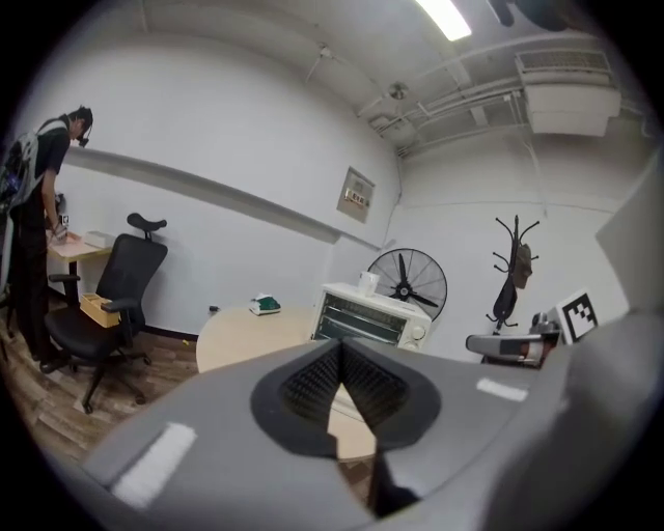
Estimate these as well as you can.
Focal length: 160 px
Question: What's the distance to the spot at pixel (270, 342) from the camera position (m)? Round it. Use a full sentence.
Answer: From where the picture was taken, the spot at pixel (270, 342) is about 0.5 m away.

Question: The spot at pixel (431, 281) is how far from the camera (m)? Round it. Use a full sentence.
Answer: In camera coordinates, the spot at pixel (431, 281) has a depth of 1.2 m.

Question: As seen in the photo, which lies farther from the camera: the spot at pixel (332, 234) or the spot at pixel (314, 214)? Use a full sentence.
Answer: Out of the spot at pixel (332, 234) and the spot at pixel (314, 214), the one further from the camera is the spot at pixel (332, 234).

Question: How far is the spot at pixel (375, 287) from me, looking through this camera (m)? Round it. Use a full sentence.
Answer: From where the picture was taken, the spot at pixel (375, 287) is about 0.6 m away.

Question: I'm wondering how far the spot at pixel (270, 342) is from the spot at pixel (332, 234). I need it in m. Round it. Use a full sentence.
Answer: The spot at pixel (270, 342) lies at a distance from the spot at pixel (332, 234) of about 1.4 m.

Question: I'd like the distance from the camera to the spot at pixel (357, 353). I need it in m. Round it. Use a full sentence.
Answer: In this image, the depth of the spot at pixel (357, 353) is roughly 0.1 m.

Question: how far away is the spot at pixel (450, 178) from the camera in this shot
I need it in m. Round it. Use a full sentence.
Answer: The spot at pixel (450, 178) is at a depth of 1.4 m.

